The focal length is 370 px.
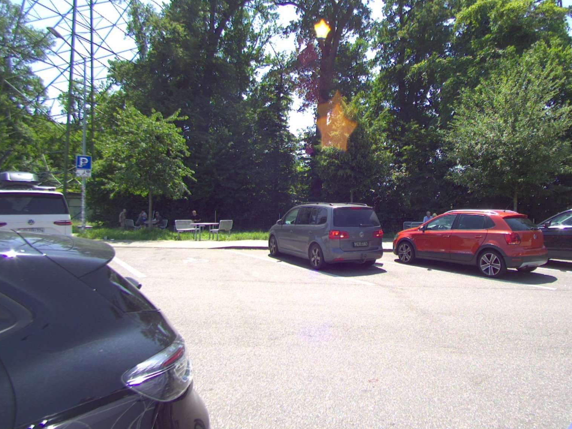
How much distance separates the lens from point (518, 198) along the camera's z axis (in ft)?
70.2

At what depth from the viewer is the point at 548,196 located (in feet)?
65.8

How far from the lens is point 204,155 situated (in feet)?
89.2

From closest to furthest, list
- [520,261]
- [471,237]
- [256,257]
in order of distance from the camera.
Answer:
[520,261], [471,237], [256,257]

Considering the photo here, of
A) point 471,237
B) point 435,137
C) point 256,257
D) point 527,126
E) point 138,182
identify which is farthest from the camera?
point 435,137

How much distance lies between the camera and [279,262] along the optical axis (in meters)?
10.2

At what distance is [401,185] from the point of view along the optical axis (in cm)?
2453

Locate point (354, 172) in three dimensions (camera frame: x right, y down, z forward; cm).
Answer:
(330, -195, 1760)

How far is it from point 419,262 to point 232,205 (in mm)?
19896

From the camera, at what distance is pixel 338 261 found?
8806 millimetres

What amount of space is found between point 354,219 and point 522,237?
371 centimetres

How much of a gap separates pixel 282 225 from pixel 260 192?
17.9 meters

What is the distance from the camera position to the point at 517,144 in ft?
52.0

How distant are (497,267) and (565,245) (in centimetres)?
276

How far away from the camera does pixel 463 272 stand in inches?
335

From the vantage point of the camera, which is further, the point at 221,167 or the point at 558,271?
the point at 221,167

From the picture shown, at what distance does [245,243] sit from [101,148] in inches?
374

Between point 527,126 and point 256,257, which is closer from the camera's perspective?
point 256,257

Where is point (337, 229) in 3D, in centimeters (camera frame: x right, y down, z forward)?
(120, 34, 864)

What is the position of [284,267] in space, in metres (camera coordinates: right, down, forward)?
(-0.03, 1.26, 9.26)

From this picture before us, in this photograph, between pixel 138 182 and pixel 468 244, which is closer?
pixel 468 244

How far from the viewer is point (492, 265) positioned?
7951 mm

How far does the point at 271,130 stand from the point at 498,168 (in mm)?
15052
